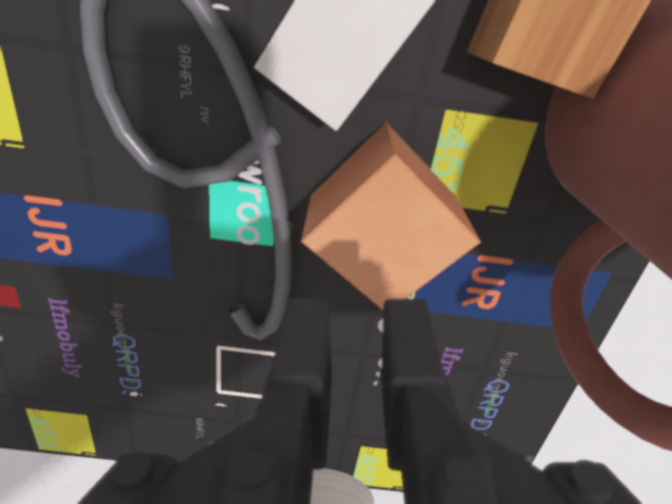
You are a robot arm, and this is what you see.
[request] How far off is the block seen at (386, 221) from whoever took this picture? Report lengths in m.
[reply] About 0.129 m
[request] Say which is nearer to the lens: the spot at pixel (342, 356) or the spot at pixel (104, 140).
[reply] The spot at pixel (104, 140)
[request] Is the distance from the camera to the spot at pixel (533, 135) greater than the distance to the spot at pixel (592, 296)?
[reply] No
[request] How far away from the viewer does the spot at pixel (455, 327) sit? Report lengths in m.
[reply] About 0.198 m
